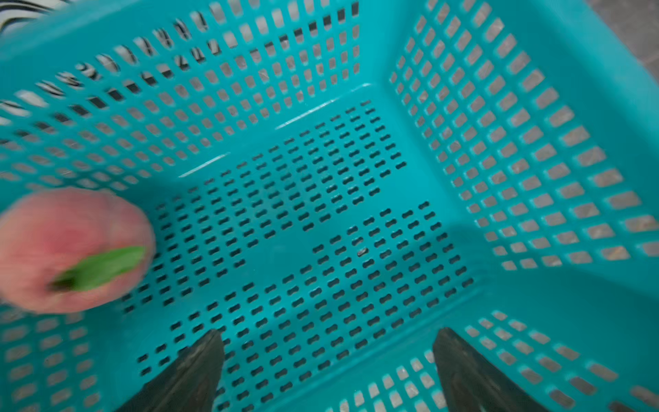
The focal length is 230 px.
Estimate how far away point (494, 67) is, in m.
0.13
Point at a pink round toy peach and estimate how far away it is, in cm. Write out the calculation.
Pixel: (71, 250)
Edges: (77, 188), (77, 312)
Size in the image = 312 - 188 = 124 px
Real size: about 7.4 cm
Distance from the camera = focal length * real size / size in the image = 230 * 7.4 / 124 = 13.7 cm
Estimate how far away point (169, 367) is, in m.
0.07
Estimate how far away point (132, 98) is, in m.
0.14
